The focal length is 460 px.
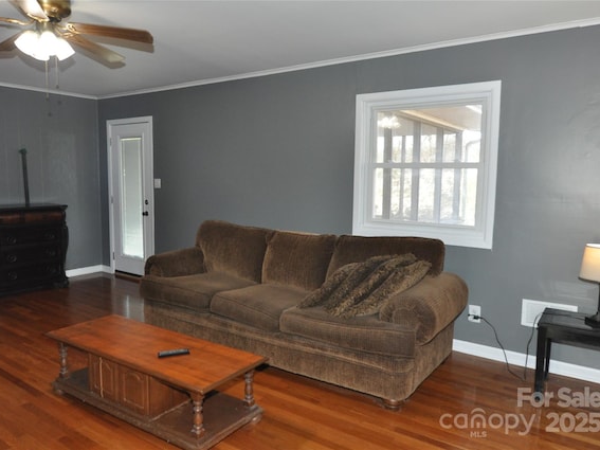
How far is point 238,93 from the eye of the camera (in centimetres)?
482

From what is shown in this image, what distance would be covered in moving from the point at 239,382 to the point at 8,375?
1.55 m

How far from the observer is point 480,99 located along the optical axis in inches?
138

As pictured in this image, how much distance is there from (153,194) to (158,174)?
0.26 metres

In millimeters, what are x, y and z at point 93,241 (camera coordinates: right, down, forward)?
(-2815, 231, 6240)

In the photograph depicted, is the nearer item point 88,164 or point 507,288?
point 507,288

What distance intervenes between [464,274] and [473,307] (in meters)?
0.26

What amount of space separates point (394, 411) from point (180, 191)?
366 centimetres

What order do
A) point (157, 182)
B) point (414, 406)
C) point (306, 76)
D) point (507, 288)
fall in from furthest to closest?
point (157, 182)
point (306, 76)
point (507, 288)
point (414, 406)

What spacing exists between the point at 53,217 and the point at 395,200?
3827 mm

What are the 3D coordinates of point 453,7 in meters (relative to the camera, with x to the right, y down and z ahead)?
(0.93, -1.31, 2.83)

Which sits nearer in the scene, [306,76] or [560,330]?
[560,330]

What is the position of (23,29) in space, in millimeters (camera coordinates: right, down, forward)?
(-1991, -1411, 3284)

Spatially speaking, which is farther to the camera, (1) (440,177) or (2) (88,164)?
(2) (88,164)

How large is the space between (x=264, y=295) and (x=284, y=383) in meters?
0.63

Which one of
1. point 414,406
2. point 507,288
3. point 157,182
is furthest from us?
point 157,182

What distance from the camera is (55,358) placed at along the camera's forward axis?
132 inches

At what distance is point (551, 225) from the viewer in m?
3.27

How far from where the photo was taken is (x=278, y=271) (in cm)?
378

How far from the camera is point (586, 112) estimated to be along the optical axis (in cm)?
311

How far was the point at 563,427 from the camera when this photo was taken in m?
2.61

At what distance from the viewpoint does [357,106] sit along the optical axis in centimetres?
403

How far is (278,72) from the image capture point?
4.48 meters
